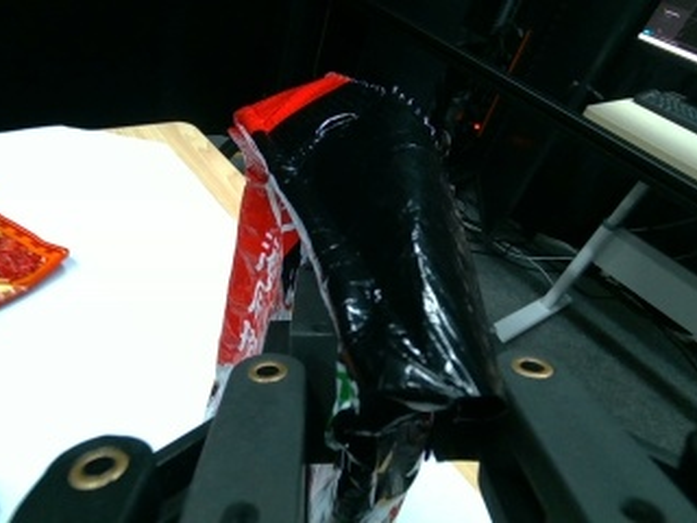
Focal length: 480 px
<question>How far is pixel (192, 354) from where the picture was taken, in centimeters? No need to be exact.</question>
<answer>39</answer>
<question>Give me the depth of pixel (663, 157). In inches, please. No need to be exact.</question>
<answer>37</answer>
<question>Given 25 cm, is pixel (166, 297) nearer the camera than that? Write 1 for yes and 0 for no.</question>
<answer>0</answer>
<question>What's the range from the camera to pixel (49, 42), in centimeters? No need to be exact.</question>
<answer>107</answer>
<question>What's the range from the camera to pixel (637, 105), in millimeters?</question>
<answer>1156</answer>
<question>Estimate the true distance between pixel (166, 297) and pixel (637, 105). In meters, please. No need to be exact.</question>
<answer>1.20</answer>
